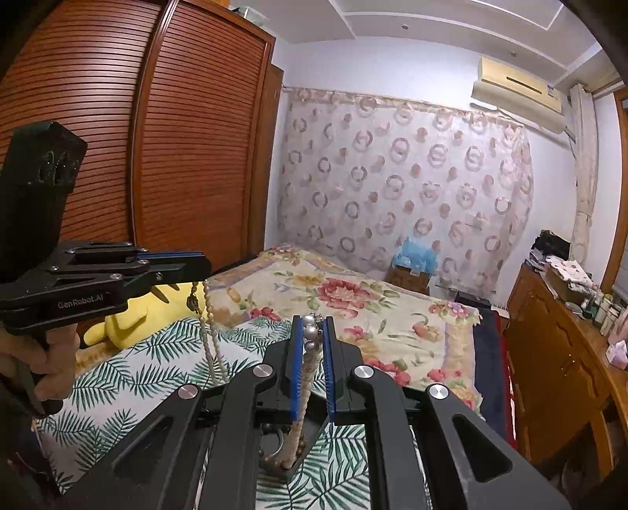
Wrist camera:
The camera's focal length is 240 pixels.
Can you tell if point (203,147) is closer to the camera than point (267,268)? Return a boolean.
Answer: true
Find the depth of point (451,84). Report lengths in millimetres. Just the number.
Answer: 1331
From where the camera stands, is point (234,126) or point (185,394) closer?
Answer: point (185,394)
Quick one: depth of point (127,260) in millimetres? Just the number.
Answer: 136
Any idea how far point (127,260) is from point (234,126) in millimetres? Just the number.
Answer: 1199
